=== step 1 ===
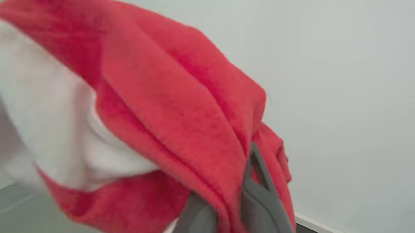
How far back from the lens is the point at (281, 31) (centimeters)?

approximately 56.6 centimetres

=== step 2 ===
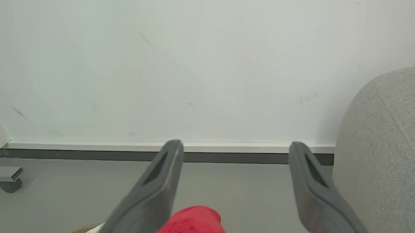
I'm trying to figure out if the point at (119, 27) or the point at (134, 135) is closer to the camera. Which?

the point at (119, 27)

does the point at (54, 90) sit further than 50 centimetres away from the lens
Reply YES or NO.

YES

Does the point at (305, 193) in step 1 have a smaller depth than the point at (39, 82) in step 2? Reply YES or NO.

YES

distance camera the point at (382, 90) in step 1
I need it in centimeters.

approximately 46.1 centimetres

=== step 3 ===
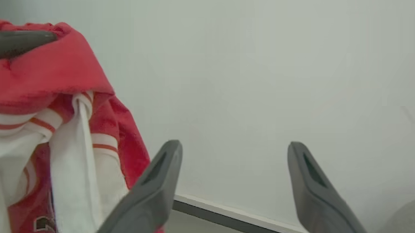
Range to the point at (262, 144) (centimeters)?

approximately 65.4 centimetres

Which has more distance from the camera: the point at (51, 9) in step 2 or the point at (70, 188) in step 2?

the point at (70, 188) in step 2

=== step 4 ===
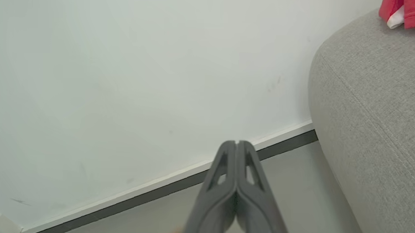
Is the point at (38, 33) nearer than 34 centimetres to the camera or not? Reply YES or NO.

NO

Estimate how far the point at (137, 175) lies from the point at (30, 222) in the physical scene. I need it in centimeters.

approximately 44.8 centimetres

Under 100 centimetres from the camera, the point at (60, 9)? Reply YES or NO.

YES

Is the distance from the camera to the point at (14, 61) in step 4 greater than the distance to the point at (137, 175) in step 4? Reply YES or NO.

NO

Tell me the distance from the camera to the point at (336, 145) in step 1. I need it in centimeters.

approximately 55.7 centimetres

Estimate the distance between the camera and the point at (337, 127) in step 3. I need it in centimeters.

approximately 55.8 centimetres

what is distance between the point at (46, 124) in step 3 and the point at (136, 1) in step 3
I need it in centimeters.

approximately 60.8 centimetres

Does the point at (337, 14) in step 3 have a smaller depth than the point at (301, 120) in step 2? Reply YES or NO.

YES

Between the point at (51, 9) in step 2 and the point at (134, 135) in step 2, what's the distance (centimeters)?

approximately 36.4 centimetres

